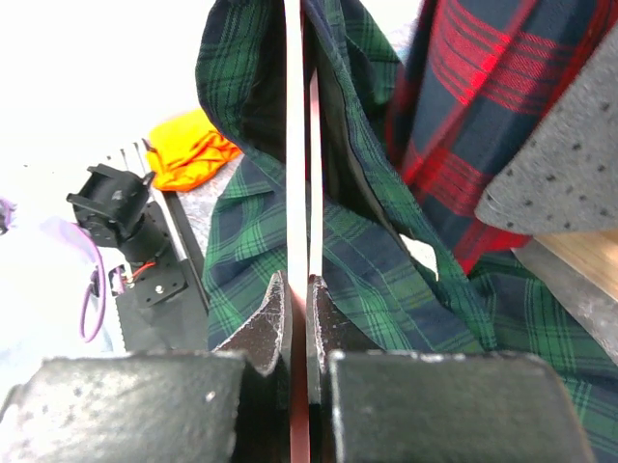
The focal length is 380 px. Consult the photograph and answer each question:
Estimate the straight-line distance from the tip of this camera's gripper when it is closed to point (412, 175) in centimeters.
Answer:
15.1

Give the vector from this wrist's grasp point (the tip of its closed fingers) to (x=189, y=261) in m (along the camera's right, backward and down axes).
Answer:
(-0.169, -0.399, 0.022)

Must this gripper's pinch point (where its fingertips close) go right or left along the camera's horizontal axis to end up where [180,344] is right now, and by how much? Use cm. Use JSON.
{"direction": "left", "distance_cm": 15.7}

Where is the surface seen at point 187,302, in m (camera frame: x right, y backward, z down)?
(-0.160, -0.505, 0.094)

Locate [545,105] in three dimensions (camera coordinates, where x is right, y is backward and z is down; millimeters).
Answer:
(129, -203, -69)

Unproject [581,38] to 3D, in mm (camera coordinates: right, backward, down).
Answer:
(130, -177, -92)

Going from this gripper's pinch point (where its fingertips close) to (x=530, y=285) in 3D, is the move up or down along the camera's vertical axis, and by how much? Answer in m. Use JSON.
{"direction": "down", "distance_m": 0.036}

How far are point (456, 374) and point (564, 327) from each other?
0.414m

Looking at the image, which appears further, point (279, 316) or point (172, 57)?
point (172, 57)

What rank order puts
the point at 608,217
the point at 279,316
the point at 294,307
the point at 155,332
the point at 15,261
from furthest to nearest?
the point at 15,261, the point at 155,332, the point at 608,217, the point at 294,307, the point at 279,316

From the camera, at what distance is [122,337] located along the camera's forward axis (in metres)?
0.497

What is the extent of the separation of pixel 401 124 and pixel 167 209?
1.491 ft

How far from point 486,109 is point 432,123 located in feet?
0.099

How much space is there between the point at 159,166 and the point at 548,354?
0.634m

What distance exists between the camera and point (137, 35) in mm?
654

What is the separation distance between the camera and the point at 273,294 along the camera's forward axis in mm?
120

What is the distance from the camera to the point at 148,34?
0.662m

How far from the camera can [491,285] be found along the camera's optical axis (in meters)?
0.405

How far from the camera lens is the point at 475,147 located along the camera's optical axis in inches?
8.99

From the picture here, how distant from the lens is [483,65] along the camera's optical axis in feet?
0.629

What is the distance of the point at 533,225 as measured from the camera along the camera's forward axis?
23.8cm

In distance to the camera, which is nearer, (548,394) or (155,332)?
(548,394)

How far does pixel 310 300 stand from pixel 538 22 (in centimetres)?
17.4

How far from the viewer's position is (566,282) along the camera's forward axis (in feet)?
1.317

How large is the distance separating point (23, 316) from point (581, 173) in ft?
2.292

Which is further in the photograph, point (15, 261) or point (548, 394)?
point (15, 261)

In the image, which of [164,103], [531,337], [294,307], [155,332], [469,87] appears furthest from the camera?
[164,103]
